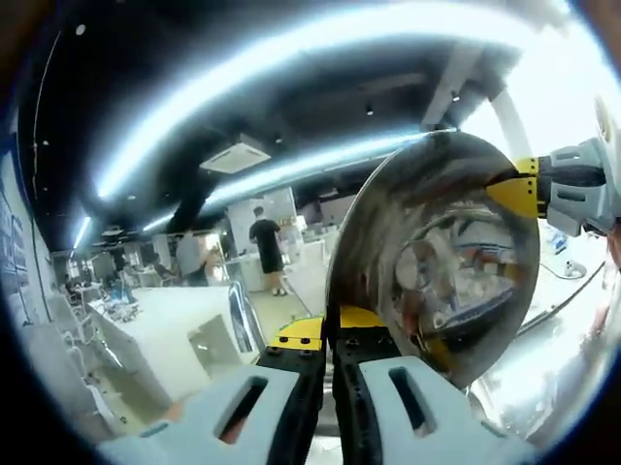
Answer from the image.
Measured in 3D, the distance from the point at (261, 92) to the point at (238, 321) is 2.6 m.
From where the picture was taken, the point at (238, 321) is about 0.2 m away.
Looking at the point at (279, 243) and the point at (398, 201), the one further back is the point at (279, 243).
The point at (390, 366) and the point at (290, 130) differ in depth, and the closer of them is the point at (390, 366).
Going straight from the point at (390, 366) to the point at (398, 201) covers 0.1 m.
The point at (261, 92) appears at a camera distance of 2.1 m.
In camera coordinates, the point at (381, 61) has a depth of 1.9 m.
